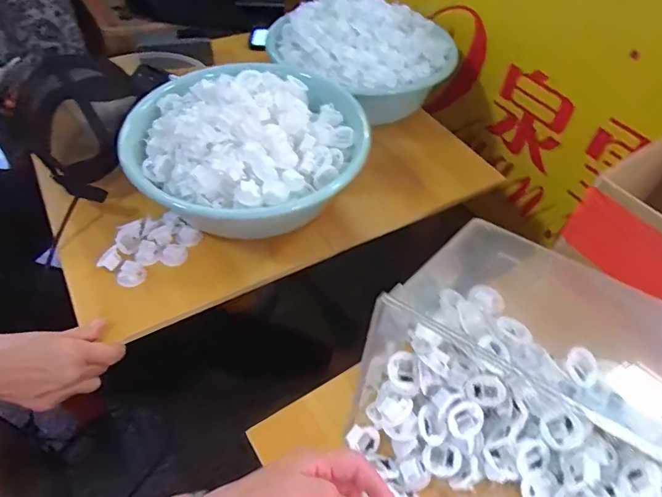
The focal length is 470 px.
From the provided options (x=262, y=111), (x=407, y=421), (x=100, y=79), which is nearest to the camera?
(x=407, y=421)

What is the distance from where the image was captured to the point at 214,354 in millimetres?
876

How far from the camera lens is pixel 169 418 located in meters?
0.882

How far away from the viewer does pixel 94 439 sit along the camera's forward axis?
846 millimetres

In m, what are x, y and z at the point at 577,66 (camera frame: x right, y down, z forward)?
(0.839, -0.617, 1.608)

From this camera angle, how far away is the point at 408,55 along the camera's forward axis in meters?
0.689

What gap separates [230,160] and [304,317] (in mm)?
428

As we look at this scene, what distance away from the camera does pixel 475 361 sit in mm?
421

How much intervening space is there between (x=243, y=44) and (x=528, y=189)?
0.623 metres

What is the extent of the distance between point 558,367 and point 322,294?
0.512 m

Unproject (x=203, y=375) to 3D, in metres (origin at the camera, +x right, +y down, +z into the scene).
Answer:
(-0.238, 0.238, 0.883)

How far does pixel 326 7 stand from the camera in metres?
0.744

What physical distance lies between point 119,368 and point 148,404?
91mm

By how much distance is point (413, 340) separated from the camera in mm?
430

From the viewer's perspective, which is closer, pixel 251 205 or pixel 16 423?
pixel 251 205

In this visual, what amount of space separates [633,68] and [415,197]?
1.328m

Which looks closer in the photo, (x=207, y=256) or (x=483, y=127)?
(x=207, y=256)

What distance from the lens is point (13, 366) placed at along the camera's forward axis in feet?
1.387

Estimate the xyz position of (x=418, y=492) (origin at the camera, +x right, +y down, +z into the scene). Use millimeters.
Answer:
(77, 213, 413)

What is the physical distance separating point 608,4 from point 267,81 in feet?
4.547

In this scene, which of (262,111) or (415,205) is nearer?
(262,111)

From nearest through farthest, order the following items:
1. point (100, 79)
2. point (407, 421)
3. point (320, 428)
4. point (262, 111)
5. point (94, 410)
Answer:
1. point (407, 421)
2. point (320, 428)
3. point (262, 111)
4. point (100, 79)
5. point (94, 410)

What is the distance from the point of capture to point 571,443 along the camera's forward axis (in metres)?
0.402
